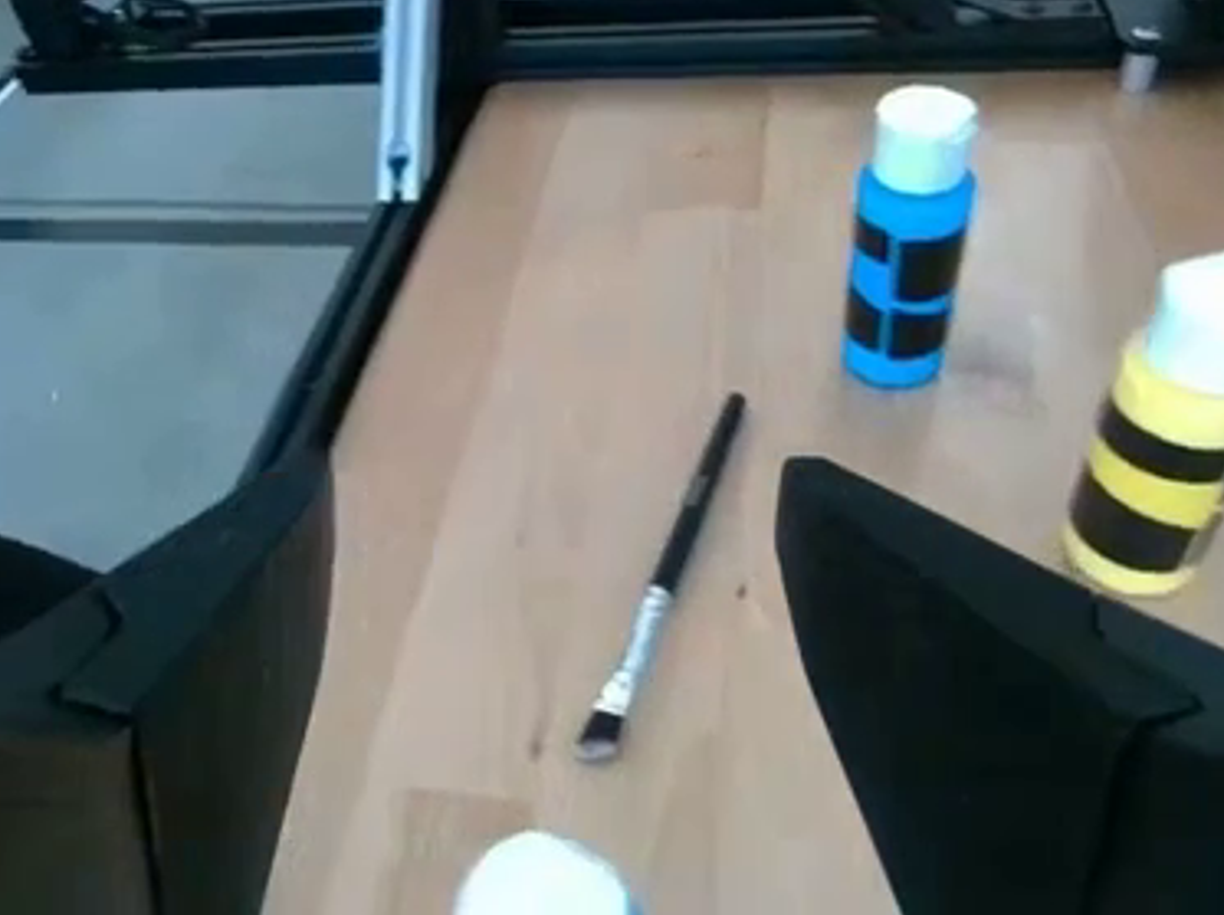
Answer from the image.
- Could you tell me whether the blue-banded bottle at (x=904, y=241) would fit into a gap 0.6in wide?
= no
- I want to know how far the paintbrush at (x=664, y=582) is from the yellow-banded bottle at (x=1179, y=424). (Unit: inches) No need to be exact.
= 5
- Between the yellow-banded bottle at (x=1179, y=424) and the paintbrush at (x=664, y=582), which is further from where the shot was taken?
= paintbrush
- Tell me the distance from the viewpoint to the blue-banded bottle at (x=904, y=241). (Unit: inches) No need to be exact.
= 13
